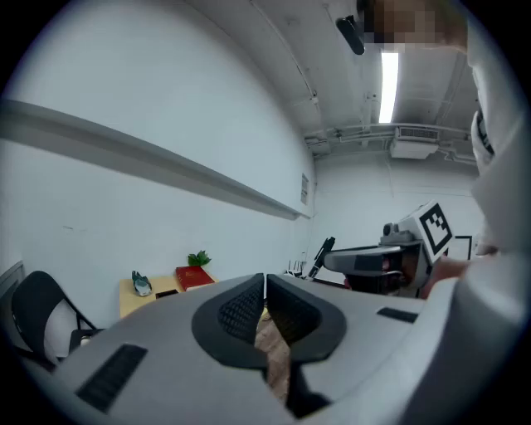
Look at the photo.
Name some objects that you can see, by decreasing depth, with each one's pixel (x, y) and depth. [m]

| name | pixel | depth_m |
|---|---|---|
| green potted plant | [201, 259] | 0.871 |
| red book | [190, 277] | 0.661 |

